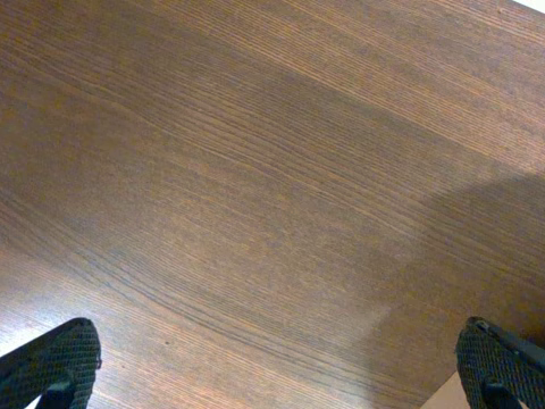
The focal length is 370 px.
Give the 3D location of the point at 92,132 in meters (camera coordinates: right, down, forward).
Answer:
(-0.179, -0.072, 0.370)

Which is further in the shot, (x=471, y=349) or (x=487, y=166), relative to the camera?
(x=487, y=166)

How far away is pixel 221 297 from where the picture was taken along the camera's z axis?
0.365m

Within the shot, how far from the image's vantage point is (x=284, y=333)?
1.189 feet

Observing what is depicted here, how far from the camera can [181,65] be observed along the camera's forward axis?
36.7 cm

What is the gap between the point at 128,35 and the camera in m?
0.369

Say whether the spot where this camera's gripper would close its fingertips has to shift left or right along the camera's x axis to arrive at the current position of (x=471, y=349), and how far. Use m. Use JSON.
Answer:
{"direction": "right", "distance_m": 0.047}

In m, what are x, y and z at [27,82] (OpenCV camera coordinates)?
(-0.245, -0.122, 0.373)

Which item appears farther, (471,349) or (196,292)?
(196,292)

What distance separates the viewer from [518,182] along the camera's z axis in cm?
35.5

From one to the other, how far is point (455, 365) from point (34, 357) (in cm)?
38.6

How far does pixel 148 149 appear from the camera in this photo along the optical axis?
0.368m

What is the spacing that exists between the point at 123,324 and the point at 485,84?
43.1 centimetres

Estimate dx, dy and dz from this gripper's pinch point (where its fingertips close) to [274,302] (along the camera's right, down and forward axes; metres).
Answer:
(0.000, 0.063, 0.268)

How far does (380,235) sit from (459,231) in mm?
78

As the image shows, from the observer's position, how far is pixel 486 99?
1.169 ft

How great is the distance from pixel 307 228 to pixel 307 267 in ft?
0.124

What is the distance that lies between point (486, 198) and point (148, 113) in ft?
1.132

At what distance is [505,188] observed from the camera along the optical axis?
356 millimetres

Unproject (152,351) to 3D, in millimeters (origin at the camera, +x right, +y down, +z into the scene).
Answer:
(-119, 146, 367)

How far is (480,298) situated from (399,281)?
0.083m

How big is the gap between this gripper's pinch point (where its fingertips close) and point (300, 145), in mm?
284

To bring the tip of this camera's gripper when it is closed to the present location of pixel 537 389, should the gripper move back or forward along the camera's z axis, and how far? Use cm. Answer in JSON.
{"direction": "back", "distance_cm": 2.9}

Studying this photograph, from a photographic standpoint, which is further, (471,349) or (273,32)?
(273,32)

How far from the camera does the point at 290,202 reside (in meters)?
0.363
